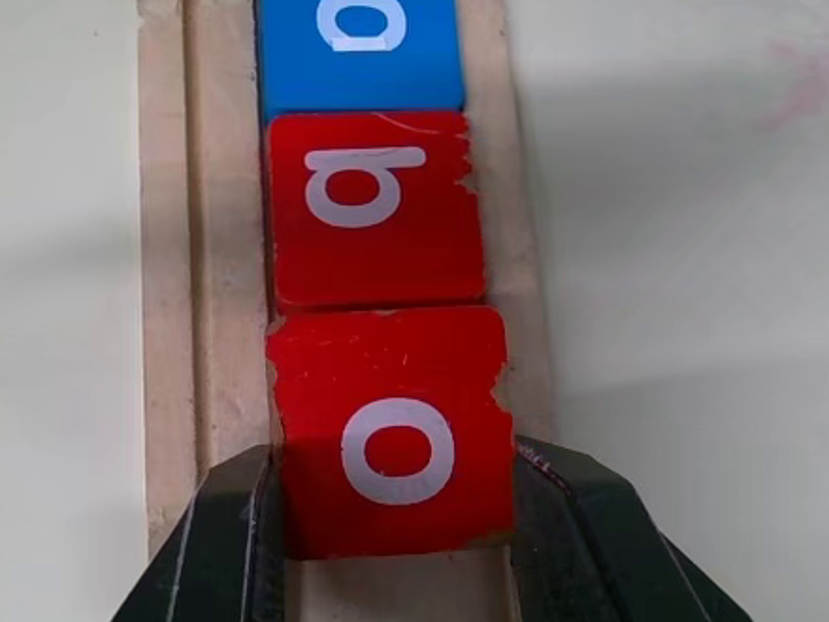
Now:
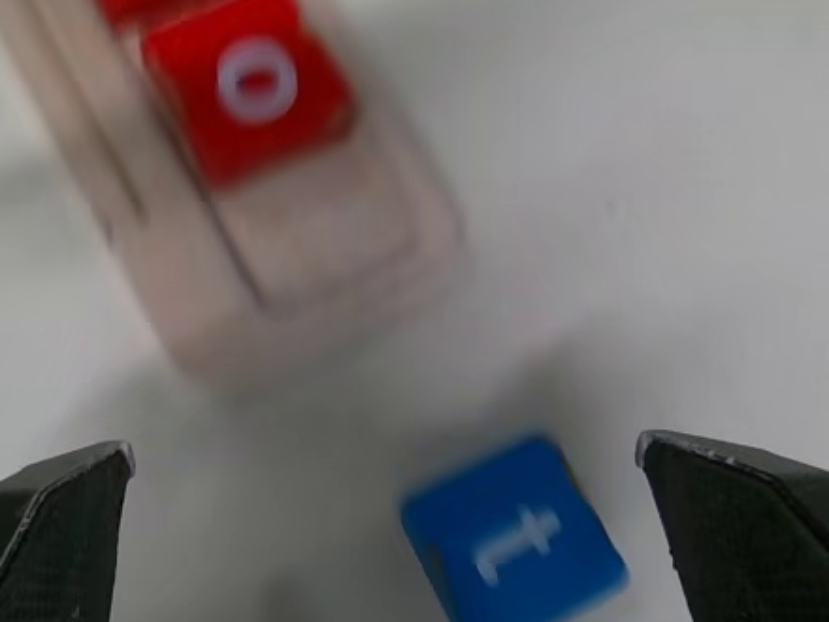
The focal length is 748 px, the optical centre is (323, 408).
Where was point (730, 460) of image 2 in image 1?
on the gripper
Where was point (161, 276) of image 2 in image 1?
out of view
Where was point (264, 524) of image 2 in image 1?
out of view
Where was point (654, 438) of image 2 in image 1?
on the gripper
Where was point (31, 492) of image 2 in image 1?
on the gripper
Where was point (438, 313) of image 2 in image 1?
out of view
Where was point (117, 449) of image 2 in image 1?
on the gripper
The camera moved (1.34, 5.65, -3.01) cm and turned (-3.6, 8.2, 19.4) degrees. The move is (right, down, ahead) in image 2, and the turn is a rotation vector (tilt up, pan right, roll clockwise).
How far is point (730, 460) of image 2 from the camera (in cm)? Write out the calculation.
Match in image 1: it moves with the camera, so can't triangulate
Depth by eye ≈ 8.3 cm
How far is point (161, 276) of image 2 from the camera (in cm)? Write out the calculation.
Match in image 1: out of view, so can't triangulate
Depth by eye ≈ 14.1 cm
